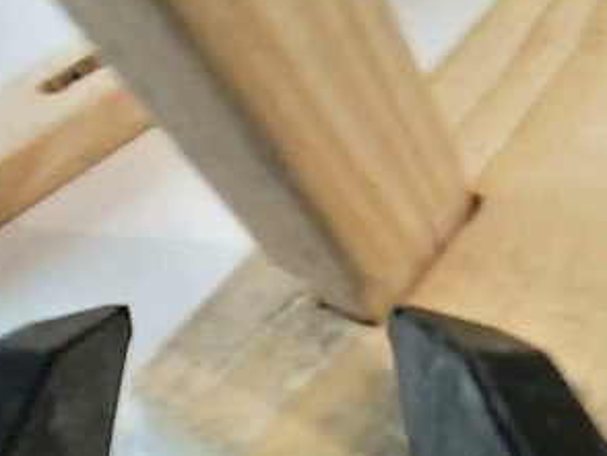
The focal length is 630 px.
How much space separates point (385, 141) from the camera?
0.342 feet

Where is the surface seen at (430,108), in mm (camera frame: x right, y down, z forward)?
(21, -20, 113)

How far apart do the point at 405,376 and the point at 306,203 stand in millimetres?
29

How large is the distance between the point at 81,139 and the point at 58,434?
0.141 meters

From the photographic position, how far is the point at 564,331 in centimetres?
10.3

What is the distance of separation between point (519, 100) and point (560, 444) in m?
0.099

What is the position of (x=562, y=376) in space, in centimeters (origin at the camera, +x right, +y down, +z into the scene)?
(2.8, 1.6, 7.0)

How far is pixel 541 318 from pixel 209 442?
5.8 cm

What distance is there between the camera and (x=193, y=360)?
0.376ft

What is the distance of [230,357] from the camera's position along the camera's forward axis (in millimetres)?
113

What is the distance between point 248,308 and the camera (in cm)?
12.1

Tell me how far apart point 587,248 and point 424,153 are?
0.032 m

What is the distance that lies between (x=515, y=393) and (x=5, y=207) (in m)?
0.162

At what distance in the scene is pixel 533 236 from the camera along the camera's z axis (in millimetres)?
117

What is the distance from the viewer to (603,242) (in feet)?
0.369

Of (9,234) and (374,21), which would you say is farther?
(9,234)

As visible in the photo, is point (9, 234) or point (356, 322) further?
point (9, 234)

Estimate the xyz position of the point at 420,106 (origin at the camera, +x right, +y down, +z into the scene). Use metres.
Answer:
(0.019, -0.020, 0.111)

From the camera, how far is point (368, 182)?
102mm

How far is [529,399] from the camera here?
0.219 ft
